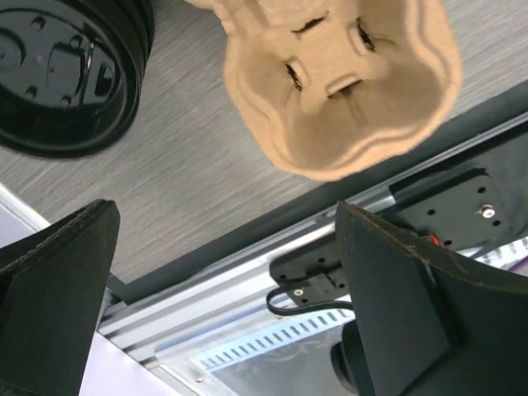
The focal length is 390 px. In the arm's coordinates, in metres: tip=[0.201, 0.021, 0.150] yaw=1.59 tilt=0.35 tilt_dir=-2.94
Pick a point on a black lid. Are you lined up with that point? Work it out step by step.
Black lid: at (37, 44)
Where the gripper would land: (241, 83)
Gap right in the picture ≈ -0.091 m
Gap up in the picture ≈ 0.047 m
Picture right, in the arm's axes = (cos(yaw), sin(yaw)) = (cos(1.59), sin(1.59)) = (-0.019, 1.000)
Picture up, in the arm's axes = (-sin(yaw), cos(yaw)) = (-1.000, -0.019)
Move = gap right · picture right + gap up · picture up = -0.091 · (-0.019, 1.000) + 0.047 · (-1.000, -0.019) = (-0.045, -0.092) m
Target = tip + move = (0.201, 0.021) + (-0.045, -0.092) = (0.156, -0.071) m
Distance to move = √((-0.045)² + (-0.092)²) = 0.102 m
Lined up (within 0.02 m)? 0.102 ≥ 0.02, so no
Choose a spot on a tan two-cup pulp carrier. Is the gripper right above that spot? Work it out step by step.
Tan two-cup pulp carrier: at (342, 74)
Where the gripper would land: (241, 83)
Gap right in the picture ≈ 0.060 m
Gap up in the picture ≈ 0.020 m
Picture right, in the arm's axes = (cos(yaw), sin(yaw)) = (cos(1.59), sin(1.59)) = (-0.019, 1.000)
Picture up, in the arm's axes = (-sin(yaw), cos(yaw)) = (-1.000, -0.019)
Move = gap right · picture right + gap up · picture up = 0.060 · (-0.019, 1.000) + 0.020 · (-1.000, -0.019) = (-0.021, 0.060) m
Target = tip + move = (0.201, 0.021) + (-0.021, 0.060) = (0.180, 0.081) m
Distance to move = √((-0.021)² + 0.060²) = 0.064 m
Lined up (within 0.02 m)? 0.064 ≥ 0.02, so no
